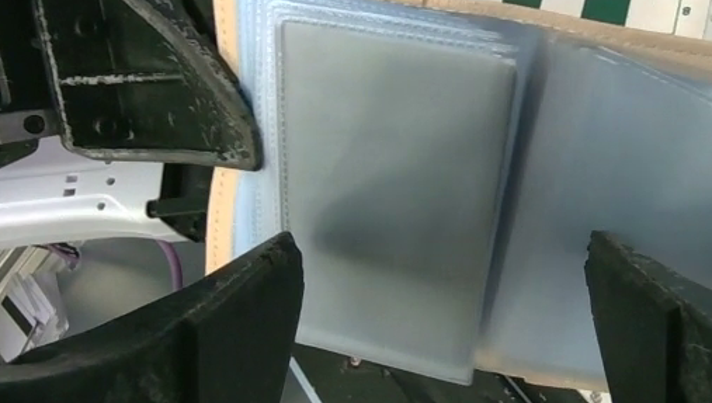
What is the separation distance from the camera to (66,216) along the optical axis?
449 mm

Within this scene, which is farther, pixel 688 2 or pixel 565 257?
pixel 688 2

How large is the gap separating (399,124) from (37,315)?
69.5 cm

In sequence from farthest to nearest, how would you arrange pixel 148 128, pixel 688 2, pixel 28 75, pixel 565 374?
pixel 688 2 → pixel 28 75 → pixel 148 128 → pixel 565 374

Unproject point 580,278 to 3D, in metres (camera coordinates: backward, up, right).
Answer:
(-0.146, -0.019, 0.056)

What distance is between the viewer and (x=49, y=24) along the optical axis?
7.21 inches

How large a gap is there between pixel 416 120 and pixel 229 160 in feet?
0.174

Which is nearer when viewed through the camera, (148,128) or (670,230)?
(670,230)

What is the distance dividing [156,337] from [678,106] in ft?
0.356

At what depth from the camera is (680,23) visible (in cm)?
39.8

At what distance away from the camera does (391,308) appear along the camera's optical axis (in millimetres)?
162

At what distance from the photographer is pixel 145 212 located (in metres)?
0.435

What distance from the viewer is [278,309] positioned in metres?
0.134

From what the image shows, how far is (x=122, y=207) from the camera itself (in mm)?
438

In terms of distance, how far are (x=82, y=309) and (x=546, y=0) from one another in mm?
584

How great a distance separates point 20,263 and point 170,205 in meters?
0.499

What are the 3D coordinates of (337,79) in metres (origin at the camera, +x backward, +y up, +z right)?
(-0.139, 0.028, -0.004)

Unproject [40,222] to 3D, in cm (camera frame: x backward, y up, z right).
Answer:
(-45.4, -1.4, -21.5)

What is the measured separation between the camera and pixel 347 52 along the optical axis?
13.5 centimetres

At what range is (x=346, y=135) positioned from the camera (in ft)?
0.474

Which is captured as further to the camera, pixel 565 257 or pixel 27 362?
pixel 565 257

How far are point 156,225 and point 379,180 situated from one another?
0.331m

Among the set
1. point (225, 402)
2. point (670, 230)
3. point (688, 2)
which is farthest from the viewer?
point (688, 2)
